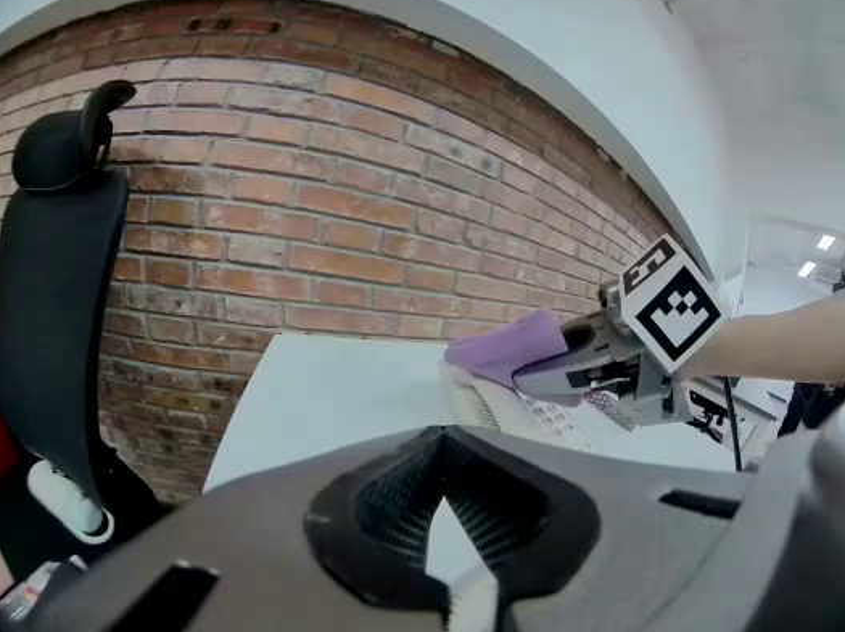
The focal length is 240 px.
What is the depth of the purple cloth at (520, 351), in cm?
24.2
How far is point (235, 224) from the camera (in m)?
0.362
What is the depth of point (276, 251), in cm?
40.7
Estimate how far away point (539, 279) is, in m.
0.688
